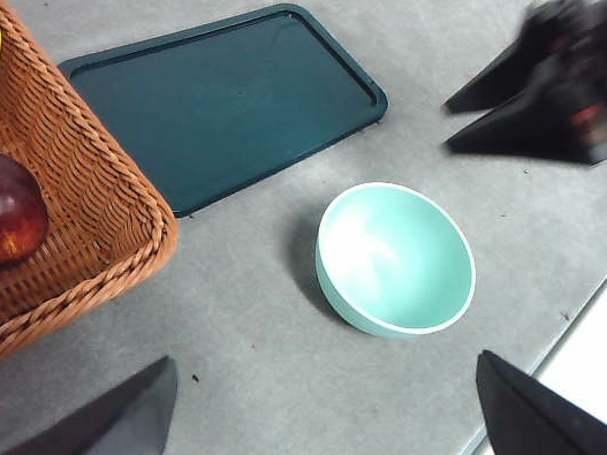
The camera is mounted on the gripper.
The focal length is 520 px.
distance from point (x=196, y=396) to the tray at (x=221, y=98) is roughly 25.8 centimetres
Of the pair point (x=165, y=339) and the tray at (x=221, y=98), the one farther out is the tray at (x=221, y=98).
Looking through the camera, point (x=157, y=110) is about 43.9 centimetres away.
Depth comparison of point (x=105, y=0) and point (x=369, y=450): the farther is point (x=105, y=0).
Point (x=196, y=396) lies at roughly 33.1 centimetres from the camera.
